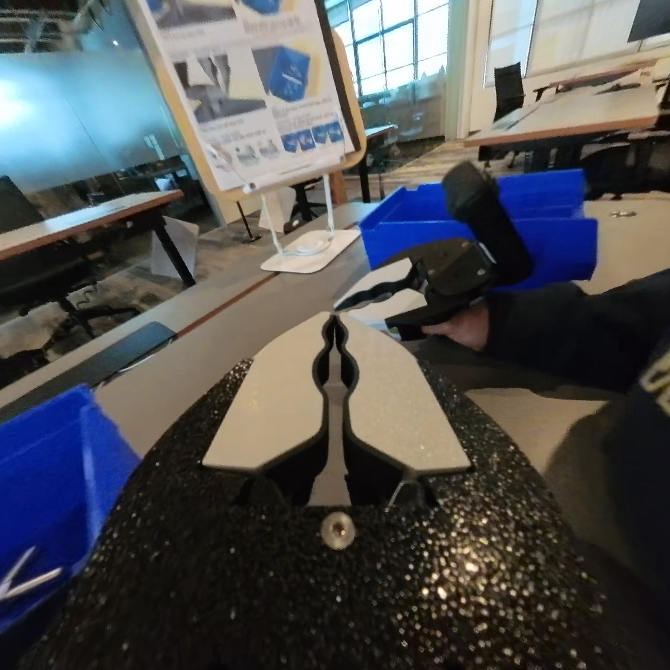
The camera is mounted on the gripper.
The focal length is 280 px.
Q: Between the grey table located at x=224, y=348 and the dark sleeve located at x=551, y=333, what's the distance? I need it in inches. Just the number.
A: 15.8
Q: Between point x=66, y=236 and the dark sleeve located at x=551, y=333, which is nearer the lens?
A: dark sleeve located at x=551, y=333
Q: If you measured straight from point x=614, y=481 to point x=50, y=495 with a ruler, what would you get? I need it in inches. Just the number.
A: 17.9
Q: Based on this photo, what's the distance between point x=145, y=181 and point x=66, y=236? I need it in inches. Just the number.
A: 105.8
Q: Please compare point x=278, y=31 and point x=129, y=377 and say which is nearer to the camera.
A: point x=129, y=377
